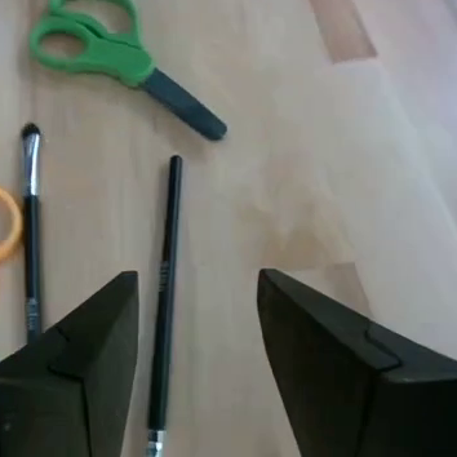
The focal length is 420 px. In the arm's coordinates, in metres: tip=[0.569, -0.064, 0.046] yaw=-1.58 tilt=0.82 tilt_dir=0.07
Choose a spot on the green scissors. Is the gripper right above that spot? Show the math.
Green scissors: pixel (115, 56)
Where the gripper would land: (208, 335)
Offset right in the picture ≈ -0.039 m
Offset up in the picture ≈ 0.130 m
Picture right, in the arm's axes = (cos(yaw), sin(yaw)) = (cos(-1.58), sin(-1.58)) = (-0.009, -1.000)
Picture up, in the arm's axes = (-sin(yaw), cos(yaw)) = (1.000, -0.009)
Move = offset right × picture right + offset up × picture up = -0.039 × (-0.009, -1.000) + 0.130 × (1.000, -0.009) = (0.130, 0.038) m
Target = tip + move = (0.569, -0.064) + (0.130, 0.038) = (0.699, -0.026) m
Distance to move = √(0.130² + 0.038²) = 0.135 m
Lined up (within 0.02 m)? 0.135 ≥ 0.02, so no
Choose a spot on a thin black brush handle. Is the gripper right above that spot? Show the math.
Thin black brush handle: pixel (162, 359)
Where the gripper would land: (208, 335)
Offset right in the picture ≈ -0.017 m
Offset up in the picture ≈ -0.009 m
Picture right, in the arm's axes = (cos(yaw), sin(yaw)) = (cos(-1.58), sin(-1.58)) = (-0.009, -1.000)
Picture up, in the arm's axes = (-sin(yaw), cos(yaw)) = (1.000, -0.009)
Move = offset right × picture right + offset up × picture up = -0.017 × (-0.009, -1.000) + (-0.009) × (1.000, -0.009) = (-0.009, 0.017) m
Target = tip + move = (0.569, -0.064) + (-0.009, 0.017) = (0.560, -0.047) m
Distance to move = √((-0.009)² + 0.017²) = 0.019 m
Lined up (within 0.02 m)? 0.019 < 0.02, so yes
